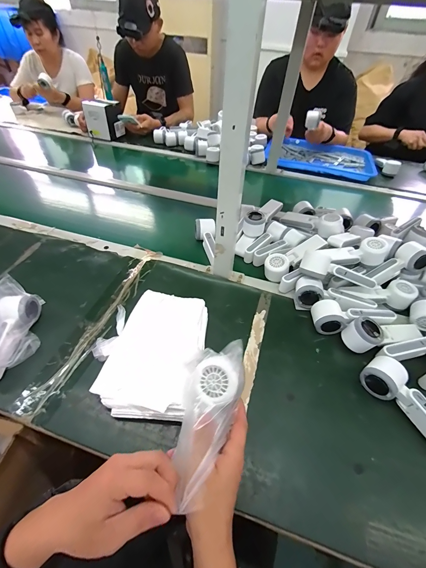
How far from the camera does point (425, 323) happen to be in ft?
1.796

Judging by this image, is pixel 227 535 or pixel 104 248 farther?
pixel 104 248

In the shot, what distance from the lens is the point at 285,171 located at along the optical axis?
1.093m

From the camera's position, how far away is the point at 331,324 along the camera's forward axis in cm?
52.7

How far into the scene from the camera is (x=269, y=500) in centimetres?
35.9

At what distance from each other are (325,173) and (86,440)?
1190mm

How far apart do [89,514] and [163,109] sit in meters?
1.737

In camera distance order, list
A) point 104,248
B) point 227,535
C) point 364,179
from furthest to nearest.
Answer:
point 364,179
point 104,248
point 227,535

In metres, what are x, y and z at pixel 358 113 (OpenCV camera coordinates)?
(1.185, -1.390, 2.134)

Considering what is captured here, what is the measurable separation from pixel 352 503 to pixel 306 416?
0.118 m

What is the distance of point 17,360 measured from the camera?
1.529ft

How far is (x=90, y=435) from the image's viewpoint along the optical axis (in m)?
0.403

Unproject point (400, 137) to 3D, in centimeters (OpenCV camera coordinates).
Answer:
(94.2, -73.3, 131.1)

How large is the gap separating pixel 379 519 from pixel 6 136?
191.9cm

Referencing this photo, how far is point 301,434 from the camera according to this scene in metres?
0.420

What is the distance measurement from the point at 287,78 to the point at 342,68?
0.639 metres

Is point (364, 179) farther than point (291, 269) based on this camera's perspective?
Yes

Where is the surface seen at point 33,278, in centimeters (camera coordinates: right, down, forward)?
(-43.5, -1.2, 63.2)

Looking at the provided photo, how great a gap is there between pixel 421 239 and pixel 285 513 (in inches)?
25.83

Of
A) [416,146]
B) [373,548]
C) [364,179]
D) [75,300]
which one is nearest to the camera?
[373,548]

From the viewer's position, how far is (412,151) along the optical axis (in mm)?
1291

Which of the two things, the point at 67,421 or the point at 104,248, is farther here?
the point at 104,248

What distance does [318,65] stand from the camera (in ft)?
4.036
